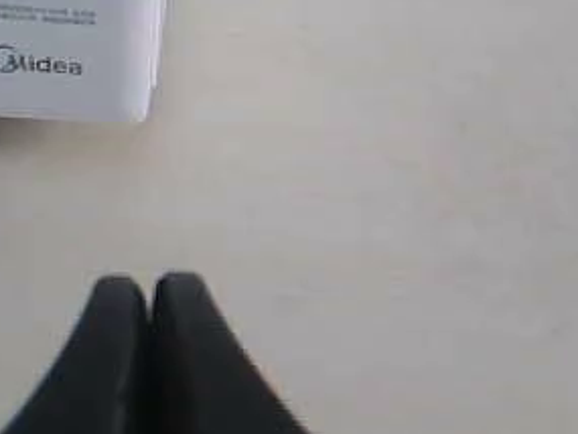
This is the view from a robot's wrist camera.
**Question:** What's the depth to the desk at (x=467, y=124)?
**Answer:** I'd say 428 mm.

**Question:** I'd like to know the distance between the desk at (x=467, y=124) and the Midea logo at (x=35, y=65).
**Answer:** Close to 182 mm.

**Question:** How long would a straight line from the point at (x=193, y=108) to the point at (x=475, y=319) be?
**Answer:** ~142 mm

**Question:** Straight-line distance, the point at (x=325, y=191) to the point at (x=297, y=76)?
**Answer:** Looks like 76 mm.

